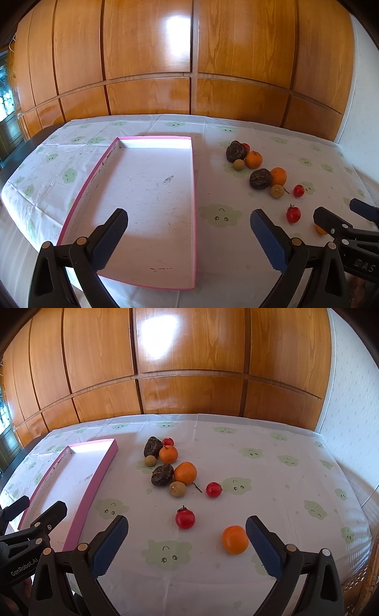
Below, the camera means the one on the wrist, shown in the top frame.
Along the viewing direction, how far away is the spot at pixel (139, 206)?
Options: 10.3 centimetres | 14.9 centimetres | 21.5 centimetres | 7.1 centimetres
21.5 centimetres

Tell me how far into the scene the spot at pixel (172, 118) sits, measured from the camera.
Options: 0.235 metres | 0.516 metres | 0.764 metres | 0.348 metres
0.516 metres

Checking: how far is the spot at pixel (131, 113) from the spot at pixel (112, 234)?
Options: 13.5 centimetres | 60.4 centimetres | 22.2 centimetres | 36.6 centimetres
60.4 centimetres

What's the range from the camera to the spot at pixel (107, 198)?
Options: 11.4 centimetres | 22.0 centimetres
22.0 centimetres

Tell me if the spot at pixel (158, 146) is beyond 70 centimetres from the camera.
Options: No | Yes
No

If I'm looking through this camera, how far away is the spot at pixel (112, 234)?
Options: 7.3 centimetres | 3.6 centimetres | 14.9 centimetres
7.3 centimetres

